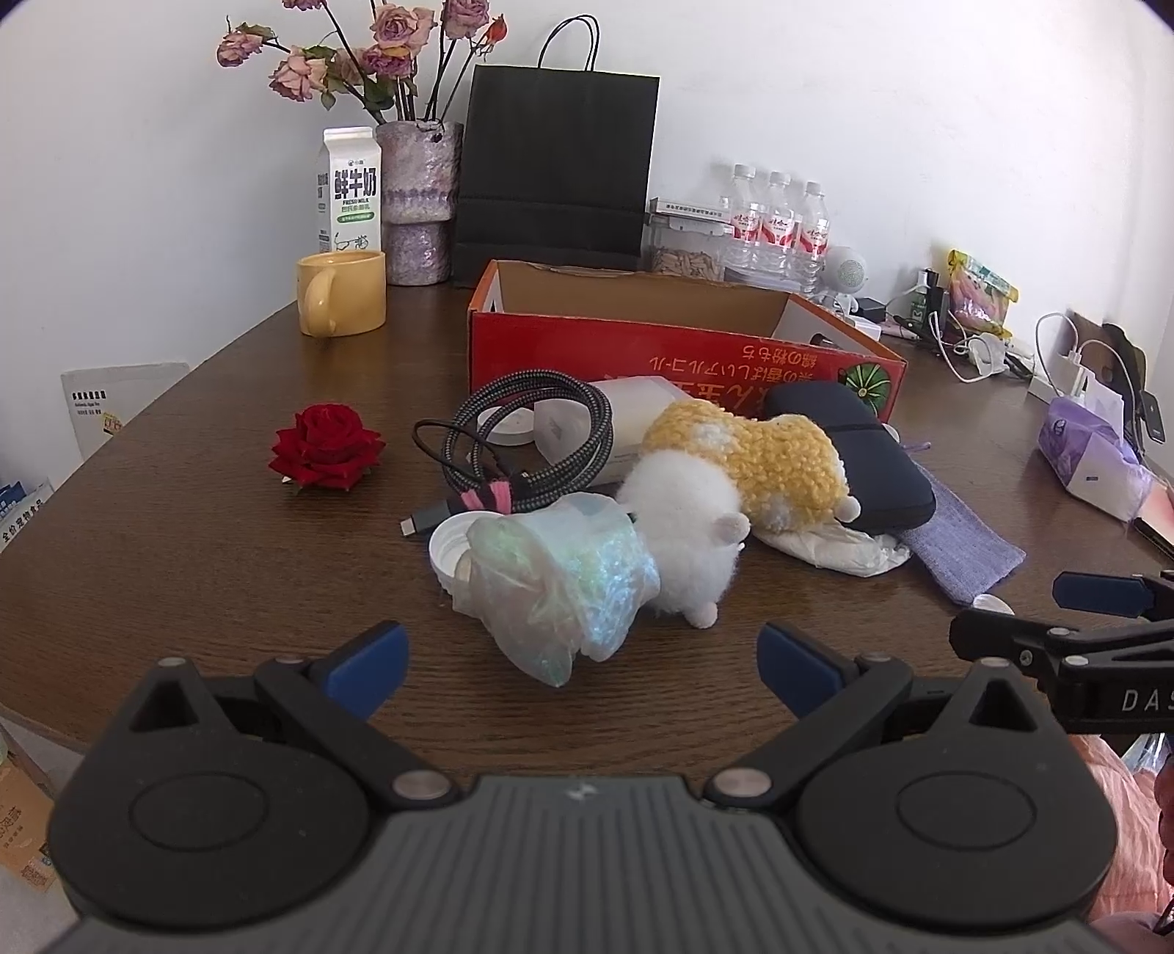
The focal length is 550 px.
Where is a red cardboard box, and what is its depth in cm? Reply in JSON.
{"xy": [723, 343], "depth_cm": 34.8}
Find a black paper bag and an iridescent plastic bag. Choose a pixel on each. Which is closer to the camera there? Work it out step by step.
Black paper bag: at (556, 157), depth ≈ 63.5 cm
Iridescent plastic bag: at (560, 581), depth ≈ 16.3 cm
Depths: 16.3 < 63.5
Closer: iridescent plastic bag
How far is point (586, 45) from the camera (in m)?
0.620
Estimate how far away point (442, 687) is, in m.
0.182
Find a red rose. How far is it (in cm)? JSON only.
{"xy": [328, 448], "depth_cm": 26.1}
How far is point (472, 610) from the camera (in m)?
0.185
